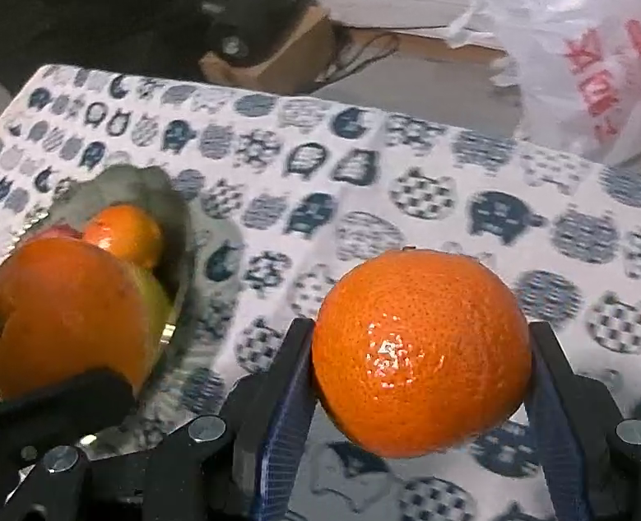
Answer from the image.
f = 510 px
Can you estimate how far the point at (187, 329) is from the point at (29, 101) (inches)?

19.1 in

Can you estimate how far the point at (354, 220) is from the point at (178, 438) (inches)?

9.8 in

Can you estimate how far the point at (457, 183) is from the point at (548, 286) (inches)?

3.5 in

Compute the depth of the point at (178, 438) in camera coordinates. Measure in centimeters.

8.3 cm

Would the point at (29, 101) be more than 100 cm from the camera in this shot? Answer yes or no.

No

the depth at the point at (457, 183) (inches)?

12.5 in

